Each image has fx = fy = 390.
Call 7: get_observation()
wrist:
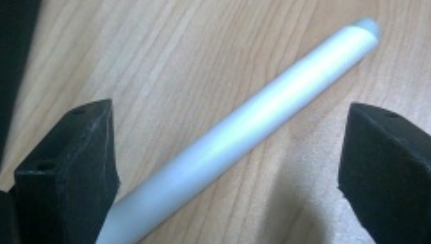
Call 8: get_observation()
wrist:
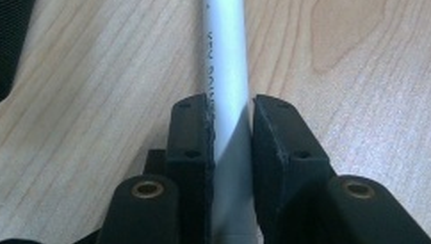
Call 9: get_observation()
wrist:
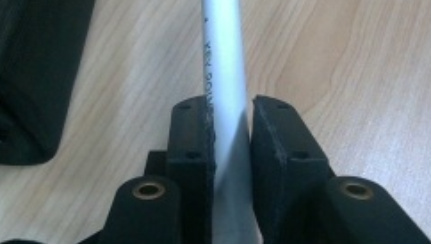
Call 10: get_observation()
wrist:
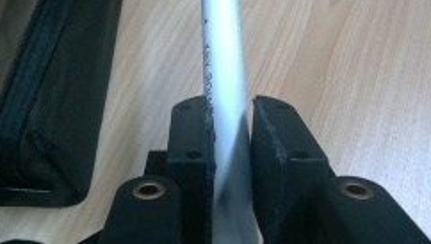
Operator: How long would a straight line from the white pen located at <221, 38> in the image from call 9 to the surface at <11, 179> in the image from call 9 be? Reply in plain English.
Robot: Roughly 108 mm.
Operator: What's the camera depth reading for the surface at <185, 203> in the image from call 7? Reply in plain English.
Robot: I'd say 116 mm.
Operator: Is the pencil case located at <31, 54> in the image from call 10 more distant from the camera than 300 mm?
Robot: No.
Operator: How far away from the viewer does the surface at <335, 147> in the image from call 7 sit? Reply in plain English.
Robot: I'd estimate 127 mm.
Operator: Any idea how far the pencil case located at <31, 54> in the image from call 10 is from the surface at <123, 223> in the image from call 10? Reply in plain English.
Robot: About 114 mm.
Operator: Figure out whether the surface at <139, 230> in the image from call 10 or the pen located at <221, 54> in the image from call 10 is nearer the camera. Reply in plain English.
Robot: It's the surface at <139, 230> in the image from call 10.
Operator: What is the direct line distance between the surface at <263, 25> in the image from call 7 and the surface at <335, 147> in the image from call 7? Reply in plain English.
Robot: It comes to 52 mm.
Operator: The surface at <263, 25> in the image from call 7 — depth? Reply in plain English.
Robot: The surface at <263, 25> in the image from call 7 sits about 145 mm away.
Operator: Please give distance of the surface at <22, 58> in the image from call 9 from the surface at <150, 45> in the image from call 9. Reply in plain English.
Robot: Around 72 mm.
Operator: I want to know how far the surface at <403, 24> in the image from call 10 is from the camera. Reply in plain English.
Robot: I'd say 251 mm.
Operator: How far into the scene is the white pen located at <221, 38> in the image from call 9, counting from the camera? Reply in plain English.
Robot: The white pen located at <221, 38> in the image from call 9 sits about 111 mm away.
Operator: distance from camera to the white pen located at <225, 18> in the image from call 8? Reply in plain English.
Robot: Close to 108 mm.
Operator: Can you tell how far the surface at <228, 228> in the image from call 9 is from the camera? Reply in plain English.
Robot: It's about 90 mm away.
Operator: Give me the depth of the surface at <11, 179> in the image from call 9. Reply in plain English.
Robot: About 155 mm from the camera.
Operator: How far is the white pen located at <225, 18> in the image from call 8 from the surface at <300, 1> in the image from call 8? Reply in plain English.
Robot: About 39 mm, straight-line.
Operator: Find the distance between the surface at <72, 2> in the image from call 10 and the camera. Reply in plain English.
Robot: Around 167 mm.
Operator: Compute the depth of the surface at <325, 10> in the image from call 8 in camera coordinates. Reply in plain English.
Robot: 134 mm or so.
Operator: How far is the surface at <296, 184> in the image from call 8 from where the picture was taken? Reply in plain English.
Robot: It's 76 mm away.
